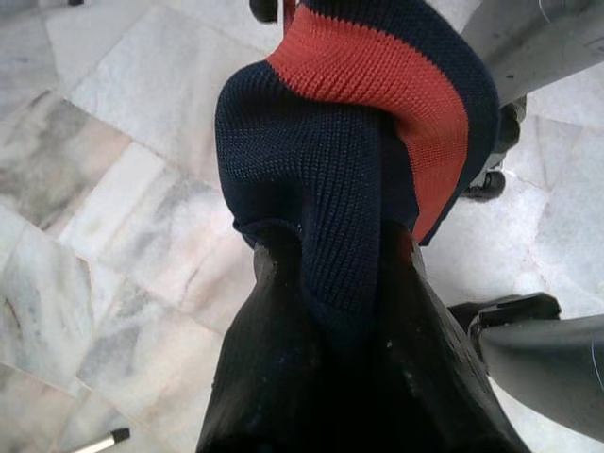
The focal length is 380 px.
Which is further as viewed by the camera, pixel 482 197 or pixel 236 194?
pixel 482 197

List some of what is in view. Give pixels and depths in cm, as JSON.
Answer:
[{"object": "navy knit garment", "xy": [359, 142], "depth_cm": 6.7}]

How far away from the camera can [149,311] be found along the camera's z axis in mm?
819

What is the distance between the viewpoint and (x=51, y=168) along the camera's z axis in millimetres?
902

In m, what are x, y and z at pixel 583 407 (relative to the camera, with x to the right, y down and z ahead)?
(0.183, 0.116, 0.248)

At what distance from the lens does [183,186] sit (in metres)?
0.831

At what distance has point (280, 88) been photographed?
0.069m

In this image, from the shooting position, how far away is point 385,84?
0.066 m

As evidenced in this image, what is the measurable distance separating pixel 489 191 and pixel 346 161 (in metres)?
0.682

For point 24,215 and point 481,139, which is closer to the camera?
point 481,139

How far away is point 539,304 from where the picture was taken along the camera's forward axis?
0.374m

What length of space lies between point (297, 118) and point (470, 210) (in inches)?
27.41

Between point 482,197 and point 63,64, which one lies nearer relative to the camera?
point 482,197

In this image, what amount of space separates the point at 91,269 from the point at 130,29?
0.576 metres

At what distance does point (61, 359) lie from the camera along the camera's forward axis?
85.6cm

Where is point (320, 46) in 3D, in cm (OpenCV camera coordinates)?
(0.3, -3.1, 6.4)

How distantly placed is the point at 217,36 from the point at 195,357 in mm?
710

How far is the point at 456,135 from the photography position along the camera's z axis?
0.085 meters
